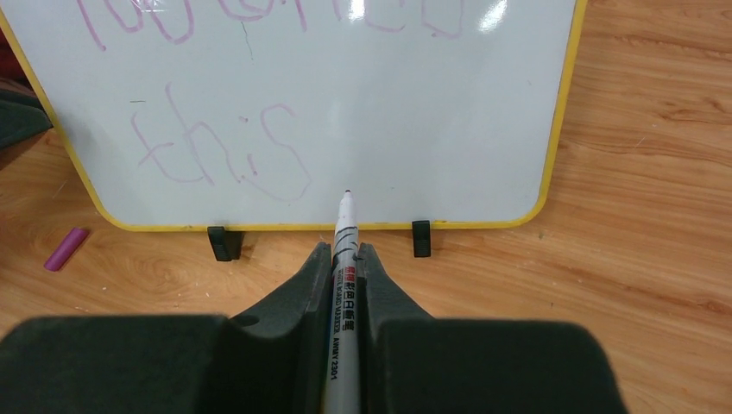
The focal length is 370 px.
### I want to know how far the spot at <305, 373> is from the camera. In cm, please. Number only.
7.3

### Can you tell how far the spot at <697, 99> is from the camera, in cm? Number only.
32.7

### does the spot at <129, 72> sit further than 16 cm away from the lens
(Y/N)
Y

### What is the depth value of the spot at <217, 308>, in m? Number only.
0.301

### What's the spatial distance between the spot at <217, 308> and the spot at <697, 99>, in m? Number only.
0.454

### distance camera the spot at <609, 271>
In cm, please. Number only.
28.1

